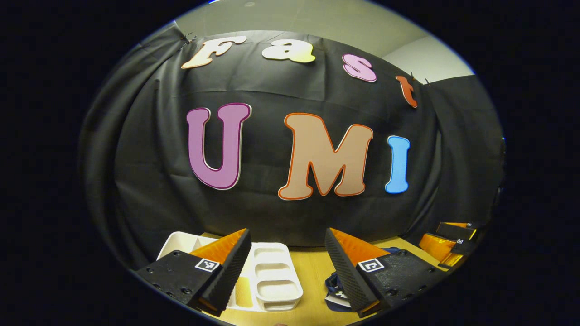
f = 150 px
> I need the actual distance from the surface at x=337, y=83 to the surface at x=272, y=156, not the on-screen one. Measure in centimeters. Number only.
36.0
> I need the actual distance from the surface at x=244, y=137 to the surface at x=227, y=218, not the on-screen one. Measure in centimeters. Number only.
31.9
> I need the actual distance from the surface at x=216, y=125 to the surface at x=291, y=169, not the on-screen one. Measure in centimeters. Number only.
28.1
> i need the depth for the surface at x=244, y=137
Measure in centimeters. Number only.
40.2
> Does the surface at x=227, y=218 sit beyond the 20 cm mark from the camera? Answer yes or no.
Yes
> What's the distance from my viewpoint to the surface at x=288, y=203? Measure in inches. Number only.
18.1
